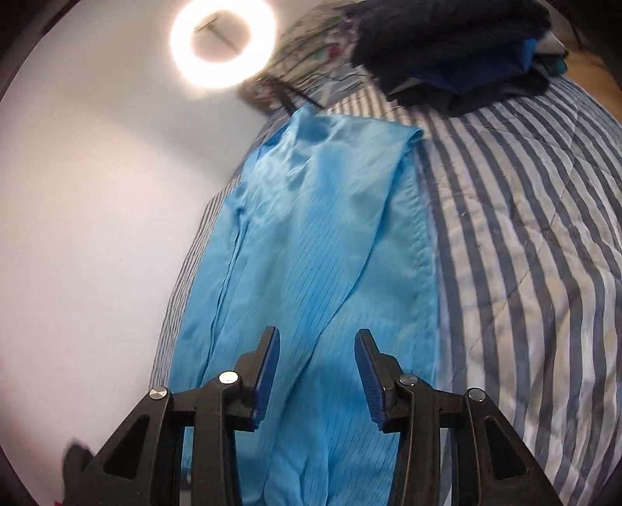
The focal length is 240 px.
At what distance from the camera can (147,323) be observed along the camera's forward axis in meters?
0.562

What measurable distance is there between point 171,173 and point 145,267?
0.342 m

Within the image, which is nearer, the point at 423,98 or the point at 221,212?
the point at 423,98

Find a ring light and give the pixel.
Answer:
(223, 43)

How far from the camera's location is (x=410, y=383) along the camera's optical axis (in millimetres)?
72

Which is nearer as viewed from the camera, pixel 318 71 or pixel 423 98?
pixel 423 98

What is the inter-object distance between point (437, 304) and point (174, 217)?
30.93 inches

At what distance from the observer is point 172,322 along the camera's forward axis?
522mm

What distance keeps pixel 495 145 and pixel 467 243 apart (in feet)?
0.375

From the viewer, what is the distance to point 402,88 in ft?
0.782

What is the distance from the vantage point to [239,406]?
0.224ft

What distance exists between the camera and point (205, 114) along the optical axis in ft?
2.647

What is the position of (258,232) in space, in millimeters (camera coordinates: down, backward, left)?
(-52, -356, 82)

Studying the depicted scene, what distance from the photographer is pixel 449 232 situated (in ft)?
0.541

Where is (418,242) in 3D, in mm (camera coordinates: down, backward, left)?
(-20, -175, -83)

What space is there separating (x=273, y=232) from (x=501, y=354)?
29.5 cm

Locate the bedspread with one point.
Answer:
(525,233)

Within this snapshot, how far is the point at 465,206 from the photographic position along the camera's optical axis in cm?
16.3

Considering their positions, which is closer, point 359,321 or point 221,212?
point 359,321
